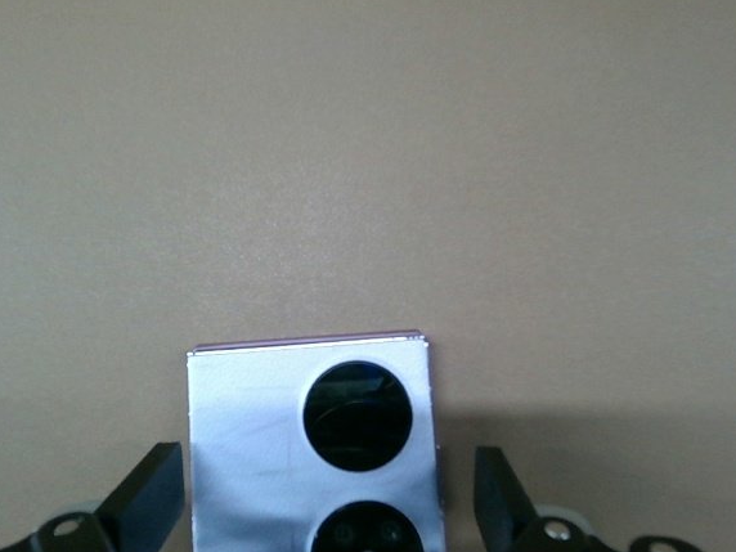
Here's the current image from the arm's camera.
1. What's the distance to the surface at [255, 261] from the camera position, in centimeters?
about 17.2 cm
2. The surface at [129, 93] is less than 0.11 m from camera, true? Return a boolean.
false
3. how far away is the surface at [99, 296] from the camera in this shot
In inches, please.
about 6.8 in
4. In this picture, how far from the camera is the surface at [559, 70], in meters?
about 0.177 m
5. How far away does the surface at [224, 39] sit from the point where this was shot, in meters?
about 0.184 m
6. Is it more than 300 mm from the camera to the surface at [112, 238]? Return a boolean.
false
